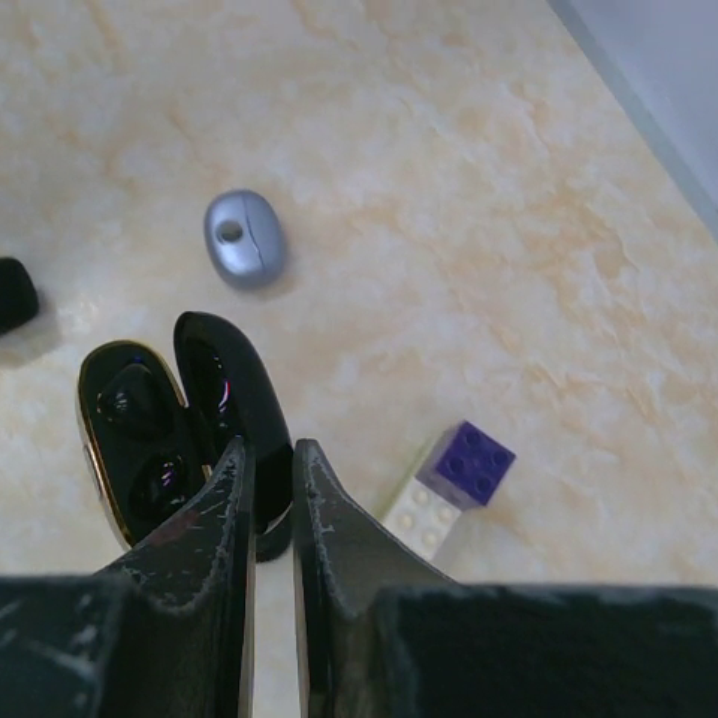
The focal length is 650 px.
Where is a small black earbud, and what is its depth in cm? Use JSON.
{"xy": [130, 403], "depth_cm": 14.7}
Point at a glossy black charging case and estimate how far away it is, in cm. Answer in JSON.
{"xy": [157, 437], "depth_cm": 14.8}
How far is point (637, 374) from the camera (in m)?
0.427
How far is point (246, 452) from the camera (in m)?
0.132
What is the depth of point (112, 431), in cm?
14.6
